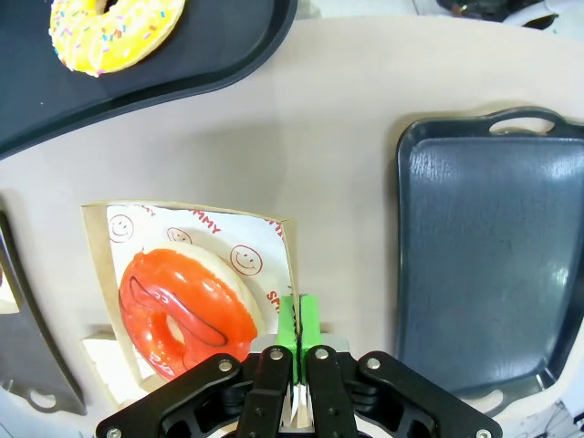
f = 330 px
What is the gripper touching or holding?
Its green fingertips appear to be gripping the side of the open box.
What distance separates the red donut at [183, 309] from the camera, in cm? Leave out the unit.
14.1
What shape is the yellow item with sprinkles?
It is a ring with a hole in the middle.
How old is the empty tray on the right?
The photo can't show how old the tray is.
